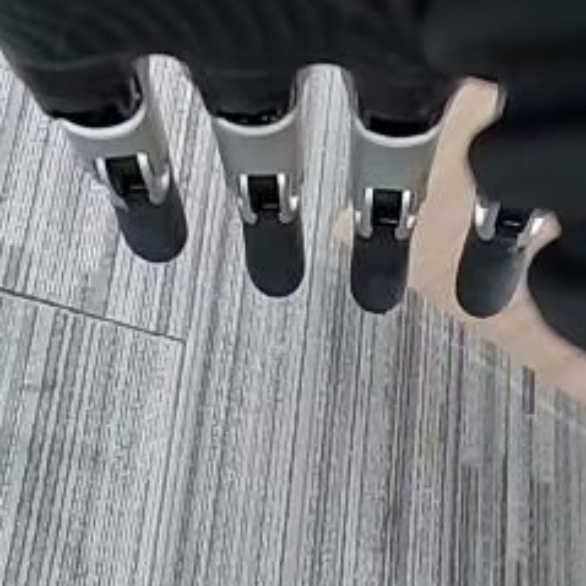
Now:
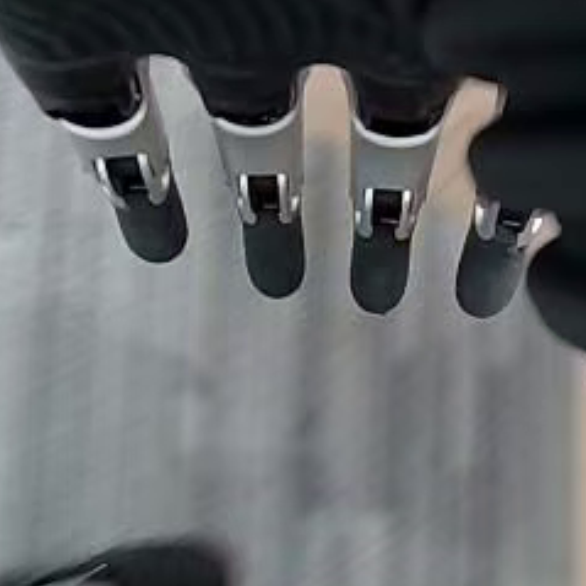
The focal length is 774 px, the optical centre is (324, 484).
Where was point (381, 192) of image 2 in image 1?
on the gripper
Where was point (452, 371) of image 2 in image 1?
[511, 470]
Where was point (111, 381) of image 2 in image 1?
[247, 461]
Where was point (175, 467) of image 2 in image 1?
[293, 536]
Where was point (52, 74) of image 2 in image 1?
on the gripper
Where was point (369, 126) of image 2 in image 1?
on the gripper
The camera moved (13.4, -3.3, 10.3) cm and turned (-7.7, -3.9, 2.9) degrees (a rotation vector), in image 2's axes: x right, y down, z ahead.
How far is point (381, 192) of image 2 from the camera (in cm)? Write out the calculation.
In image 1: it moves with the camera, so can't triangulate
Estimated depth ≈ 16.1 cm
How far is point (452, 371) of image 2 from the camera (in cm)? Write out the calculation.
In image 1: (511, 470)
Lens distortion: small
Without the rotation = (511, 470) rotated by (7.7, 3.9, -2.9) degrees = (567, 353)
Parallax in x = 567 - 452 = 115 px
Pixels from centre = 567 - 324 = 243 px
Depth = (focal length * move right - pixels from centre * move ahead) / parallax = (774 * 13.4 - 243 * 10.3) / 115 = (10371.6 - 2502.9) / 115 = 7868.7 / 115 = 68.4 cm
